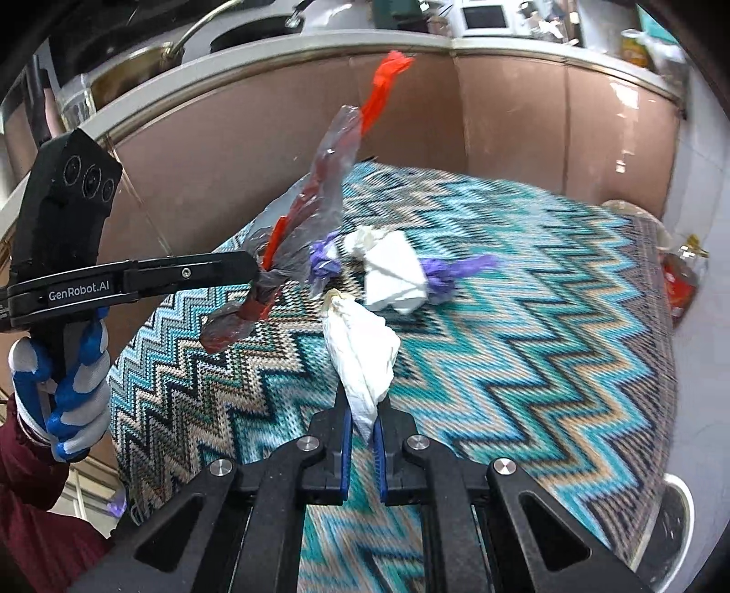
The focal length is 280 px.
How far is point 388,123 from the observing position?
666 millimetres

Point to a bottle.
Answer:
(682,281)

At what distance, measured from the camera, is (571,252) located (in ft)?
0.744

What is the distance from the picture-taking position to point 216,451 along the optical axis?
17.8 cm

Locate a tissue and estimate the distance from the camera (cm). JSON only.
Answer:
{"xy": [362, 351], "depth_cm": 11.2}

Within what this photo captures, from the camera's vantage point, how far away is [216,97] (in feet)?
1.123

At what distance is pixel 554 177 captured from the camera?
812 millimetres

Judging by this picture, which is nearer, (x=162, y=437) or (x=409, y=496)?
(x=409, y=496)

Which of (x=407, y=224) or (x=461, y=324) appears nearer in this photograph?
(x=461, y=324)

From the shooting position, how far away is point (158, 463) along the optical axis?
0.177 metres

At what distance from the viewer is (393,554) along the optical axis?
113 millimetres

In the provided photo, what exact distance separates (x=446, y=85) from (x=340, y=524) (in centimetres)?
121.2

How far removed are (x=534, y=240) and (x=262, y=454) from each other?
0.321 m

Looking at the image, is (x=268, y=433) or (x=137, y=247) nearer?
(x=268, y=433)

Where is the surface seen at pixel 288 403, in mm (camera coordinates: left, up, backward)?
(54, -64, -196)

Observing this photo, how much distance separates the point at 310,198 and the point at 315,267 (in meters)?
0.135

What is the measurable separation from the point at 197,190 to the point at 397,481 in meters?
0.541

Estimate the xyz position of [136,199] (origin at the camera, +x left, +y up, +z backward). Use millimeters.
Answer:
(382, 201, -332)

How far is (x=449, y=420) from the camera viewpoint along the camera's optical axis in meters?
0.162
